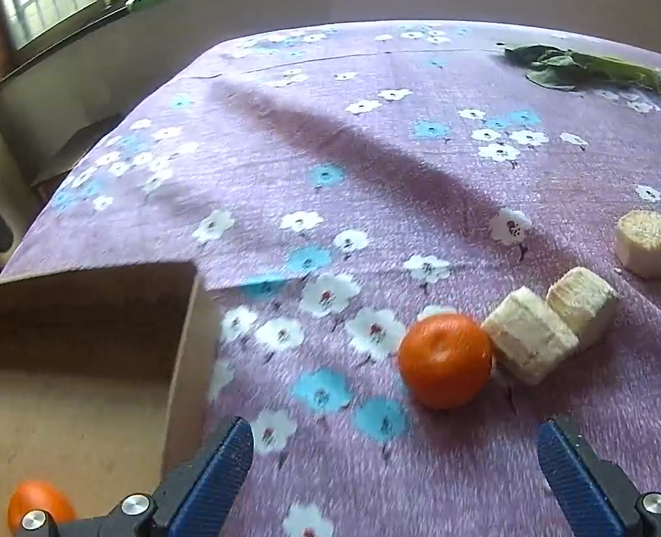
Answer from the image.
The cardboard box at (182, 339) and the table at (464, 182): which one is nearer to the camera?

the cardboard box

I want to know how far the surface at (584, 106) is from the camera.

0.282 m

Which is farther out, the orange at (445, 350) or the surface at (97, 394)?

the surface at (97, 394)

Who is nearer to the camera, the surface at (618, 29) or the surface at (124, 468)?

the surface at (124, 468)

Find the distance between the cardboard box at (182, 339) and the table at (464, 182).

0.150 m

Say how far the surface at (618, 29) is from the orange at (445, 350).

1.304 m

Depth ordering question: the surface at (549, 425) in front of the surface at (281, 493) relative to the camera?

yes

Can you measure the surface at (584, 106) to the surface at (124, 468)?

0.407 m

